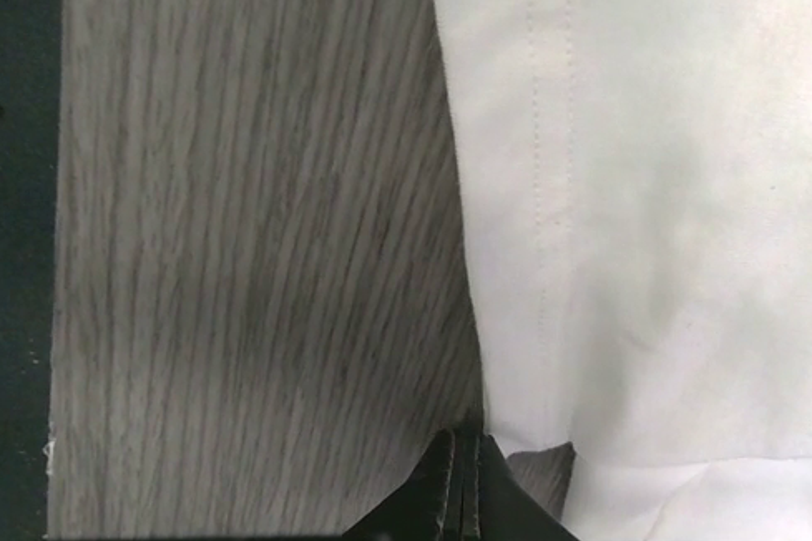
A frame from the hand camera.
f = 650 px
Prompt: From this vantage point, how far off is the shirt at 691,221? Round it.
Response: Relative to the camera, the shirt at 691,221 sits at a depth of 13cm.

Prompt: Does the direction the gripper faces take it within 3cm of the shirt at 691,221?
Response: nope

